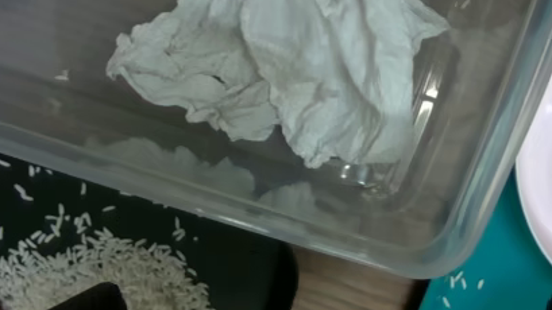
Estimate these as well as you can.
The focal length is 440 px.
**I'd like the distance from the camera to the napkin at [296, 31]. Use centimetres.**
20.8 cm

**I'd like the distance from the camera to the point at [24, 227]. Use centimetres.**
25.6 cm

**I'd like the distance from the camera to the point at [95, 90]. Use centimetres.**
24.6 cm

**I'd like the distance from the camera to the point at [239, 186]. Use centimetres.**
24.3 cm

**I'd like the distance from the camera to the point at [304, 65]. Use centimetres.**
21.0 cm

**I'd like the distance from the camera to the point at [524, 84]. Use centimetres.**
13.4 cm

